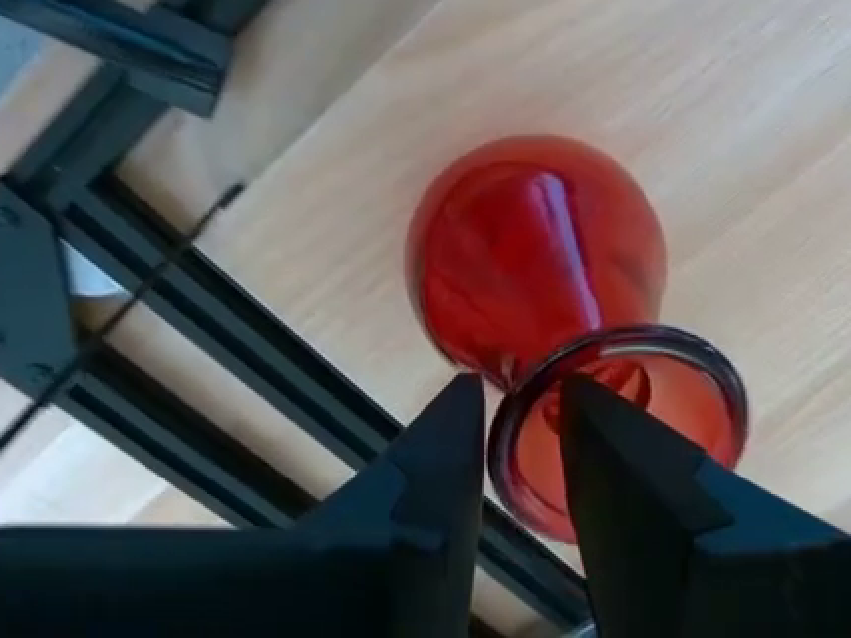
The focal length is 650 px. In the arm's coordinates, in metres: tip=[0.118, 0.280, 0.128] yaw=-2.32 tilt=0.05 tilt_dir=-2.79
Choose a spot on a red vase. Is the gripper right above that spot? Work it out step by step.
Red vase: at (535, 232)
Going straight down, the gripper lands at: (517, 398)
Offset right in the image: about 0.008 m
Offset up in the image: about 0.019 m
Image right, in the arm's axes = (cos(yaw), sin(yaw)) = (cos(-2.32), sin(-2.32)) = (-0.681, -0.732)
Image up, in the arm's axes = (-sin(yaw), cos(yaw)) = (0.732, -0.681)
Move = offset right * image right + offset up * image up = 0.008 * (-0.681, -0.732) + 0.019 * (0.732, -0.681) = (0.008, -0.019) m
Goal = tip + move = (0.118, 0.280) + (0.008, -0.019) = (0.126, 0.261) m
Distance to move = sqrt(0.008^2 + (-0.019)^2) = 0.021 m
Lined up (within 0.02 m)? 0.021 >= 0.02, so no
